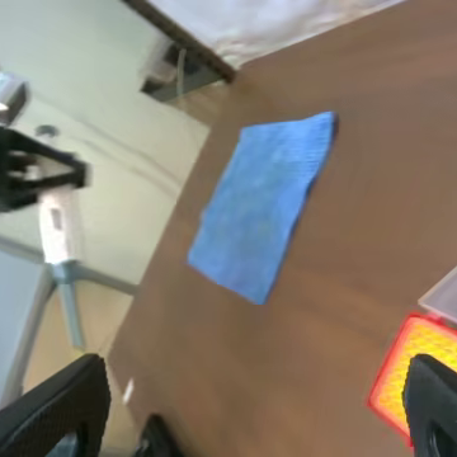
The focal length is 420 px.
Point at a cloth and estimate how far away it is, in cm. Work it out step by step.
Pixel: (250, 215)
Endpoints: (222, 284), (291, 120)
Span in the image = √((291 − 222)² + (284 − 120)²) = 178 px
Real span ≈ 30.2 cm
Depth = focal length × real span / span in the image = 420 × 30.2 / 178 = 71.3 cm
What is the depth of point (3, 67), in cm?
137.3
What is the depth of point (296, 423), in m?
0.459
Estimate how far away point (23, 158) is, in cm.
40.3
